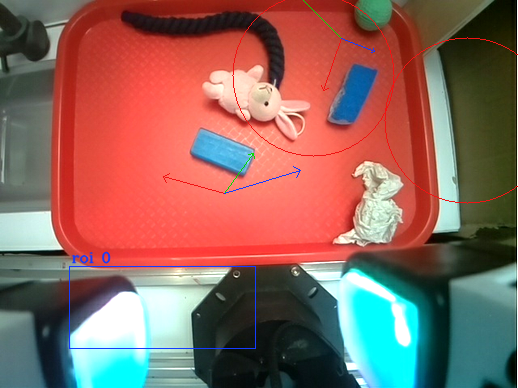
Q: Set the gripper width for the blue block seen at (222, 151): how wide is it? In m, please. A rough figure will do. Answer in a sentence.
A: It measures about 0.03 meters.
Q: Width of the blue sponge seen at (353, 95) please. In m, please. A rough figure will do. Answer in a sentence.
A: That'd be about 0.03 meters.
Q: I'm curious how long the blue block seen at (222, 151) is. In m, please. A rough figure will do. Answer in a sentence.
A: It's about 0.07 meters long.
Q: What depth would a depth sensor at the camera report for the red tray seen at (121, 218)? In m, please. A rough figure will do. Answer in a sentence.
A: It's roughly 0.29 meters from the lens.
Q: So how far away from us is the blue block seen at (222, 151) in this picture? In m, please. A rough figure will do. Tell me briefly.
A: Looks like 0.29 meters.
